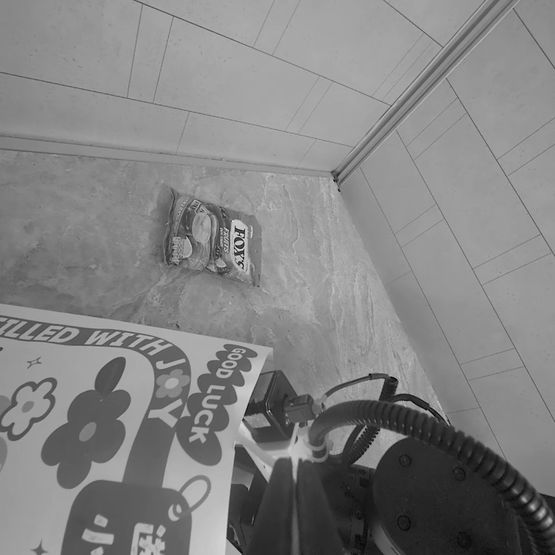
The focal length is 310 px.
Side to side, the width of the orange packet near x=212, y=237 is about 15.9 centimeters.
